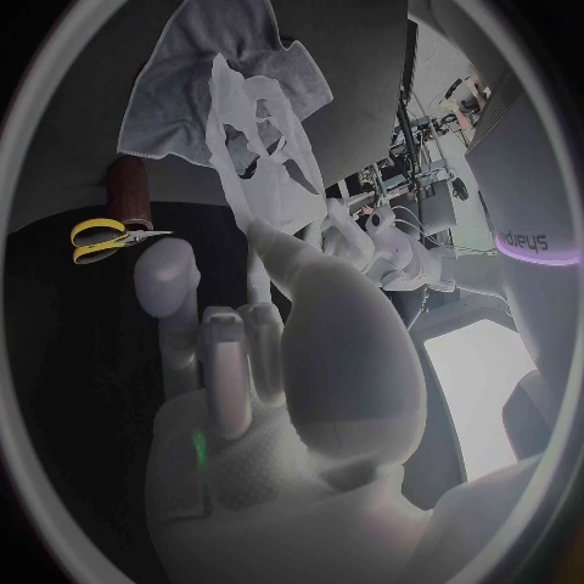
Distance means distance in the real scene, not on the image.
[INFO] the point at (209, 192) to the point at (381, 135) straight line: 549 mm.
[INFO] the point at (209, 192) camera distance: 399 mm.
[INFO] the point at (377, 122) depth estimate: 322 mm.
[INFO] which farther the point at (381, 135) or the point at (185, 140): The point at (381, 135).
